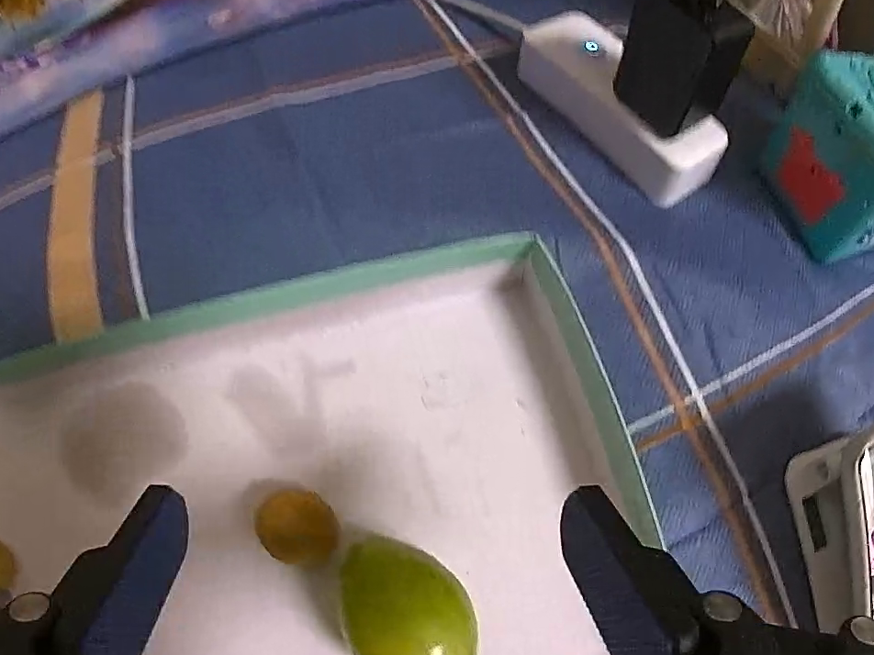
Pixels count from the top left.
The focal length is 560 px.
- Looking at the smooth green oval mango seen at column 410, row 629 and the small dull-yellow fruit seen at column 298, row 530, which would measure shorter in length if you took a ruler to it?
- the small dull-yellow fruit
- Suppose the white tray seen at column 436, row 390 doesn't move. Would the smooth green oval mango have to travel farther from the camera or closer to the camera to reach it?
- farther
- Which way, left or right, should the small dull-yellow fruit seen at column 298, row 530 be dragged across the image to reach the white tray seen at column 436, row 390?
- right
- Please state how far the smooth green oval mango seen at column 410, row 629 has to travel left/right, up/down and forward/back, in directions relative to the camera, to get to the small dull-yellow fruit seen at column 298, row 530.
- left by 33 millimetres, up by 20 millimetres, forward by 28 millimetres
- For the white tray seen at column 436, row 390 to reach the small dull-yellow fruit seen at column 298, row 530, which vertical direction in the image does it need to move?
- down
